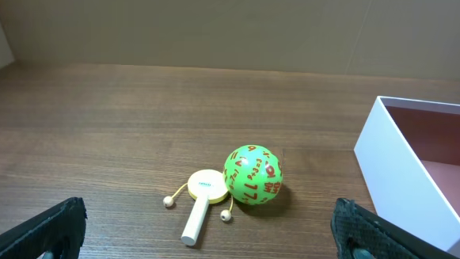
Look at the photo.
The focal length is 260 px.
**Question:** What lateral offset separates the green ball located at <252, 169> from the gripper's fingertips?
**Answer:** right 44 millimeters

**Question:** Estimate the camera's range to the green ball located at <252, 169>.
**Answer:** 262 millimeters

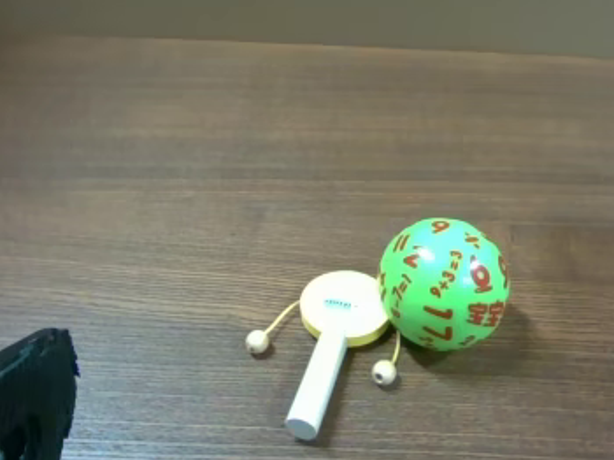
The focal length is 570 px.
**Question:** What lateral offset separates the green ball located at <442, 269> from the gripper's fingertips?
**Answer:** right 43 millimeters

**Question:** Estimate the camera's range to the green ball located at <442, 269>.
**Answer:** 264 millimeters

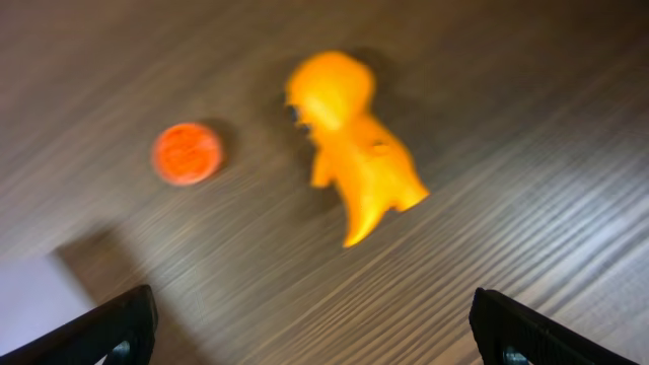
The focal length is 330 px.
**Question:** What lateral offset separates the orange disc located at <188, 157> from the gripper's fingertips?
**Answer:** left 115 millimeters

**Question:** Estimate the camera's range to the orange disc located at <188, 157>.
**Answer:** 280 millimeters

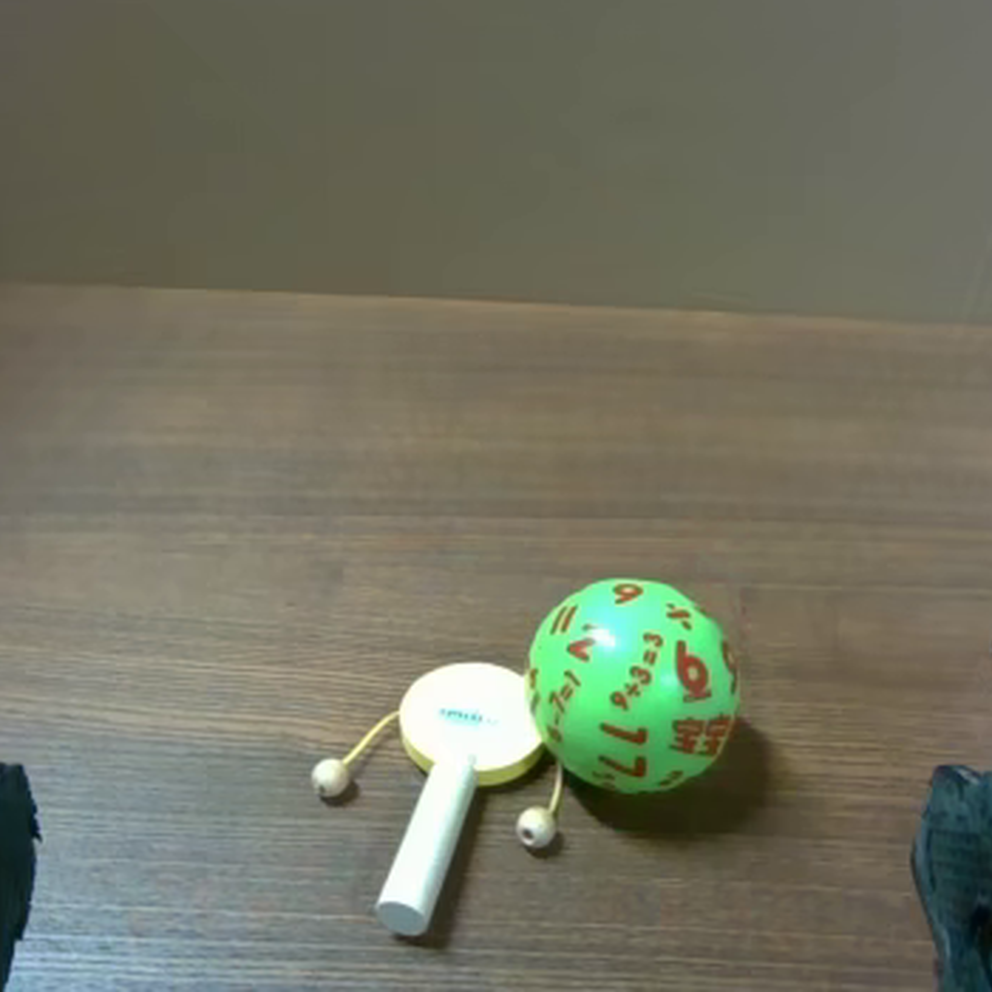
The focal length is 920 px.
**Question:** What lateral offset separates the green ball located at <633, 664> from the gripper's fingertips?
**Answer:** right 44 millimeters

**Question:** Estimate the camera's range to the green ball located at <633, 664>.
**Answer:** 262 millimeters

